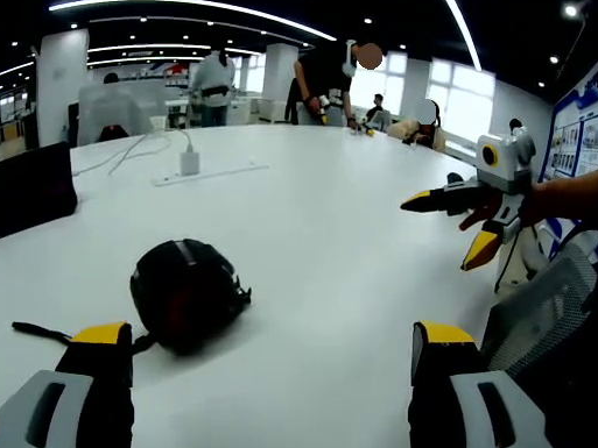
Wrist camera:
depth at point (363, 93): 570 cm
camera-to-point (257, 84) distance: 576 cm
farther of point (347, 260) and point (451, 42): point (451, 42)
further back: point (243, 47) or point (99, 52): point (243, 47)
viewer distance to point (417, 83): 461 cm
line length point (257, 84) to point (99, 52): 437 cm
